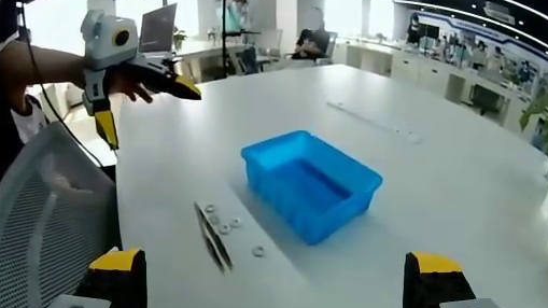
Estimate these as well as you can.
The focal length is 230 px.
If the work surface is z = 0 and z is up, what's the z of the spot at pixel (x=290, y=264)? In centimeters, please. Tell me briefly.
Its height is 0.0 centimeters.

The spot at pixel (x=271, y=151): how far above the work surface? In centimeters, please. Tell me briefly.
It's 3.6 centimeters up.

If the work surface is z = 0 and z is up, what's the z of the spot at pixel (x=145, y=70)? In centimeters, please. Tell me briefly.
It's 17.8 centimeters up.

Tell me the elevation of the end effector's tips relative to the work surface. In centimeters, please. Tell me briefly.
The tips are 10.2 centimeters up.

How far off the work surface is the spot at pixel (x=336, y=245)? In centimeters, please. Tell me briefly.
Its height is 0.0 centimeters.

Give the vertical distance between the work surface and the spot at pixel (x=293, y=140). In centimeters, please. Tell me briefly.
Its height is 4.1 centimeters.

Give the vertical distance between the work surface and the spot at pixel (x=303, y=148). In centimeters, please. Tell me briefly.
Its height is 2.3 centimeters.

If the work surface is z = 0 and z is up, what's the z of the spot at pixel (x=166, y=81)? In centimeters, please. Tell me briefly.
Its height is 15.7 centimeters.

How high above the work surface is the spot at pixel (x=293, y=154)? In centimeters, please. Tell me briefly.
It's 1.6 centimeters up.

